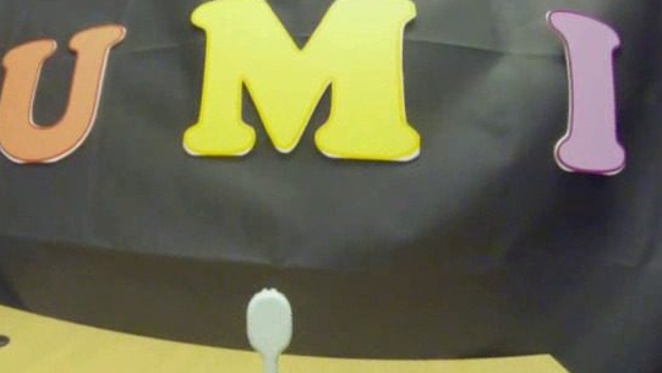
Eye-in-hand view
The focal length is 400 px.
Prompt: How much distance separates the camera from the spot at (x=466, y=371)? (Unit: inches)
Response: 20.2

Prompt: How much distance separates the camera from the spot at (x=162, y=232)? (Unit: inches)
Response: 21.1

Prompt: How much distance separates the camera from the spot at (x=173, y=240)? (Unit: inches)
Response: 21.1

Prompt: How much distance separates the camera from the spot at (x=86, y=33)? (Unit: inches)
Response: 21.9

Prompt: How much distance separates the camera from the spot at (x=367, y=65)? (Unit: inches)
Response: 22.0

Prompt: How much distance separates the camera from the spot at (x=491, y=276)? (Unit: inches)
Response: 21.1

